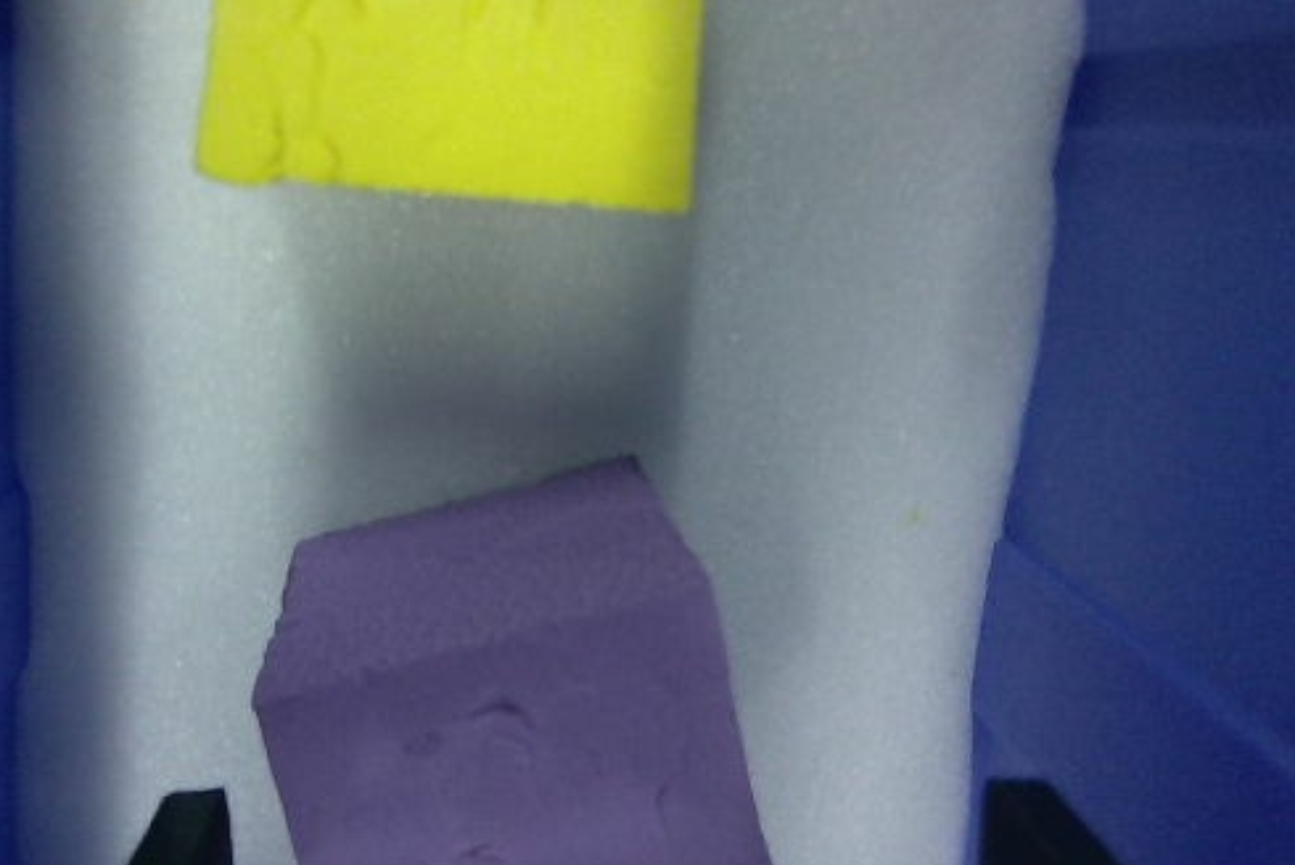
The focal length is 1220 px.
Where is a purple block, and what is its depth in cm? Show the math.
Location: (535, 771)
Endpoints: (288, 826), (733, 712)
Span in the image = sqrt((733 - 288)^2 + (826 - 712)^2) = 459 px
Real span: about 5.9 cm
Depth = focal length * real span / span in the image = 1220 * 5.9 / 459 = 15.7 cm
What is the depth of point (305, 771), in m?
0.157
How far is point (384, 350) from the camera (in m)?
0.211
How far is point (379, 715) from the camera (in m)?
0.157
